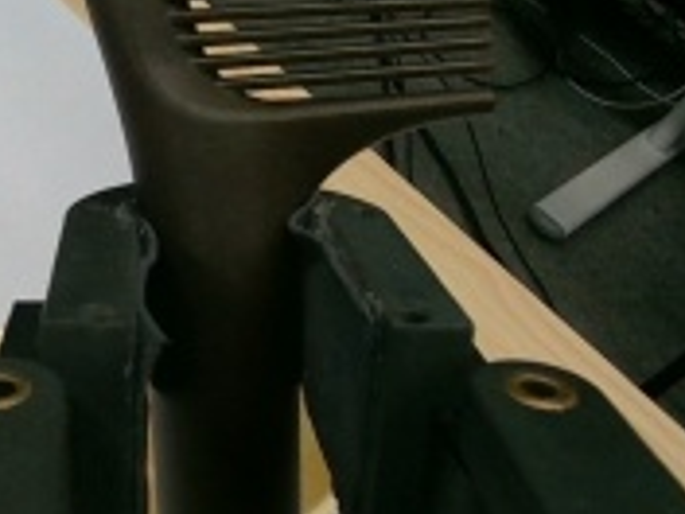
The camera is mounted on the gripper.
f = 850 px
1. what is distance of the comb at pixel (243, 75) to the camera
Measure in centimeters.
Roughly 9.5 centimeters.
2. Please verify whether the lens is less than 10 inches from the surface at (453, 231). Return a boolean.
False
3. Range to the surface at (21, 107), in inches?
Roughly 14.9 inches.
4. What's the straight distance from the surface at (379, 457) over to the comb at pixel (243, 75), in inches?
Roughly 1.7 inches.
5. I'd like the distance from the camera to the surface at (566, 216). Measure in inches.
Roughly 57.8 inches.
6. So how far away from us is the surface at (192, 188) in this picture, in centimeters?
Roughly 9.4 centimeters.
